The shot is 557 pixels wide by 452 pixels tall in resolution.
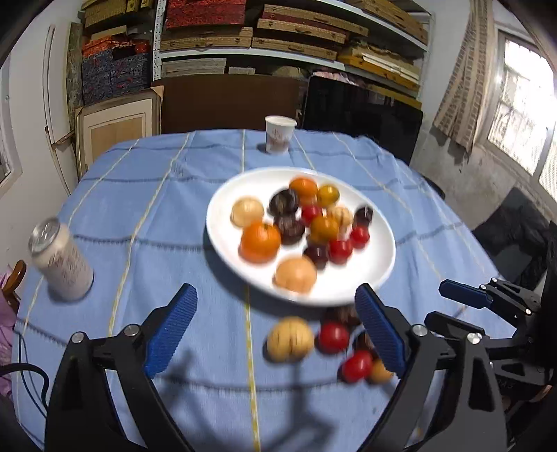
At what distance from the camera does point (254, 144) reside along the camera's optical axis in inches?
20.42

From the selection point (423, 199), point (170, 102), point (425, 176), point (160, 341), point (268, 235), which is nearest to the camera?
point (160, 341)

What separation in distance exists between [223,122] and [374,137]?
1.015 metres

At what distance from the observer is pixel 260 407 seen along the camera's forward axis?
0.449ft

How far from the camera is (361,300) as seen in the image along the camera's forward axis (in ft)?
0.330

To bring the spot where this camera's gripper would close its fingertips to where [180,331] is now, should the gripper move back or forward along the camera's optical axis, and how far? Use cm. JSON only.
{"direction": "back", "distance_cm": 4.3}

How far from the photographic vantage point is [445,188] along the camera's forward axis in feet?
4.092

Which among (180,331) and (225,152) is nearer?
(180,331)

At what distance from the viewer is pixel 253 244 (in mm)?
224

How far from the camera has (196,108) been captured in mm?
1045

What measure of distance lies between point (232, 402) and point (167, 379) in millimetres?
61

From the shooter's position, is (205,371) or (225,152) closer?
(205,371)

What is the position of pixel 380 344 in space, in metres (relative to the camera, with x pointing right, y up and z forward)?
(0.045, -0.049, 0.074)

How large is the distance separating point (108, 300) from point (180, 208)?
17.7 centimetres

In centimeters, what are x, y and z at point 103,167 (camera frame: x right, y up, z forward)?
(-40.0, 14.4, 36.5)

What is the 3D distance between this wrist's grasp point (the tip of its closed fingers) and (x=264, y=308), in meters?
0.096

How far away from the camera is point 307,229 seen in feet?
0.976

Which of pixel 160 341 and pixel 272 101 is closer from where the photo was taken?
pixel 160 341

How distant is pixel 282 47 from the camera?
915 millimetres

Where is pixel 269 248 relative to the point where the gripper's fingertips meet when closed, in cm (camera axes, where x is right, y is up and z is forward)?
(-0.6, 1.4, 9.8)

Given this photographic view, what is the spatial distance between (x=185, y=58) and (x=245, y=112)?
1.746 feet

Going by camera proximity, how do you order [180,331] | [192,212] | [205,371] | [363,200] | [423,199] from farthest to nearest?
[423,199] → [363,200] → [192,212] → [205,371] → [180,331]

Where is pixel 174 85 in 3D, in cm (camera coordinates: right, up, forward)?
(-58.4, 83.3, 92.7)

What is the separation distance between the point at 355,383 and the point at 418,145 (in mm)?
1897

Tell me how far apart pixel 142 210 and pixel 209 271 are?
0.163 metres

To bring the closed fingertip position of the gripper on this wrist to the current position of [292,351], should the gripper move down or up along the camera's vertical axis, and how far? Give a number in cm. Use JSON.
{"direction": "down", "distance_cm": 6.8}

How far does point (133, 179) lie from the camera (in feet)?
1.149
